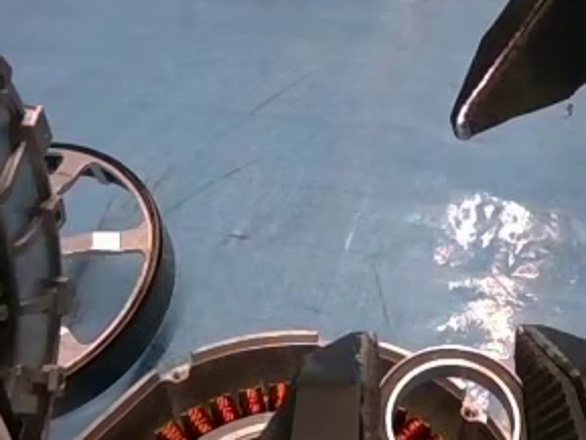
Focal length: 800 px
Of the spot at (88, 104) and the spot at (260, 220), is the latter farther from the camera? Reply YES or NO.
NO.
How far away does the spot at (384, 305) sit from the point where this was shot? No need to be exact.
24 cm.
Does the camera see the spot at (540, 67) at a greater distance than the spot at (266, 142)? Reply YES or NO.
NO.
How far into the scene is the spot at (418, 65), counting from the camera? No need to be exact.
36 cm.
